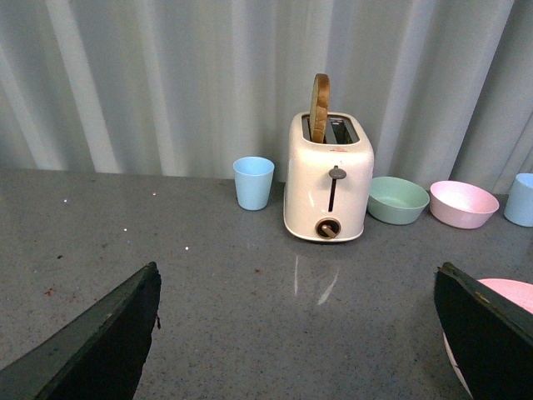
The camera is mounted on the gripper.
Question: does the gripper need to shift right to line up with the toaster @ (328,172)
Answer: yes

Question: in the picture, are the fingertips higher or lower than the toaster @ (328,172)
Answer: lower

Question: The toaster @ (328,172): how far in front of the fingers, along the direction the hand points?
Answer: 0.362 meters

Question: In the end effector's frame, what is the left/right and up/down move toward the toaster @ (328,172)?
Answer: right 0.082 meters and down 0.131 meters

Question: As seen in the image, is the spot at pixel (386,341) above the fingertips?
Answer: no

